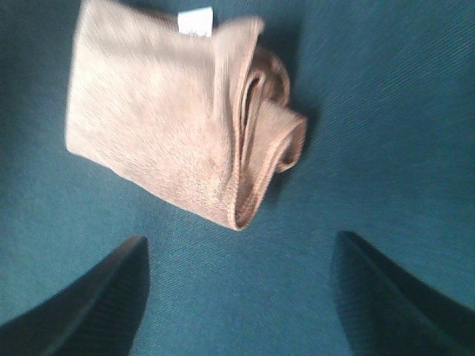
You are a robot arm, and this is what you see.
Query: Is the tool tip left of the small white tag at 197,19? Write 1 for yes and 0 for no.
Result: 0
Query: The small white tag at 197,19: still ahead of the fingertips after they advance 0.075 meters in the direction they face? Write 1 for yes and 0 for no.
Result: 1
